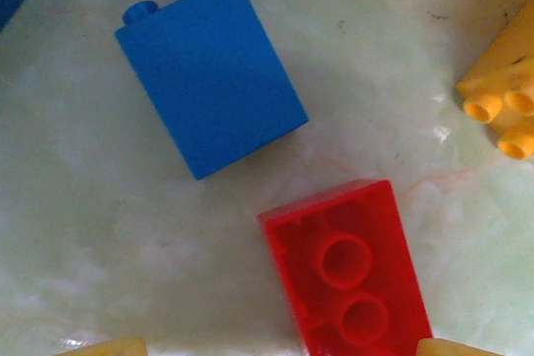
Viewed from the camera, which direction does the blue brick near (213, 76) move if it trades places with the upside-down red brick near (350, 307): left or right?
right
If this camera image were flipped horizontally twice, which side of the upside-down red brick near (350, 307) would the blue brick near (213, 76) be on: right or left?
left
If the photo were a map with north at the top, would the upside-down red brick near (350, 307) be south of the yellow brick near (531, 72)?
yes
